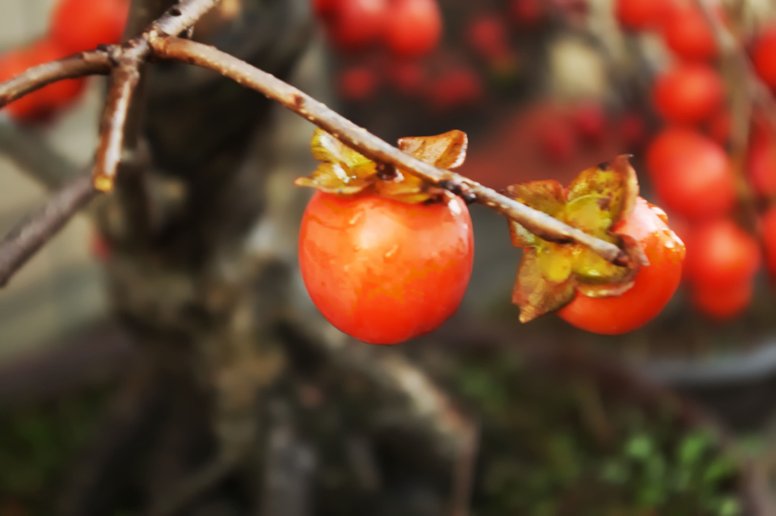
- For the log: distance between the persimmon calyx at pixel (x=373, y=175) and the ripe orange persimmon at pixel (x=386, y=263), in metres?
- Best guess: 0.015 metres.
- Tell me how far it is between point (x=552, y=230) and point (x=551, y=202). [metres]
- 0.014 metres or so.
- From this vantage point, how far off is the persimmon calyx at pixel (x=373, y=175), in metres?
- Maybe 0.156 metres.
- Could you estimate how far the ripe orange persimmon at pixel (x=386, y=263) is from the camera, in metres?
- 0.153 metres.
- Estimate depth: point (x=621, y=191). [metres]
- Somewhere near 0.147 metres.
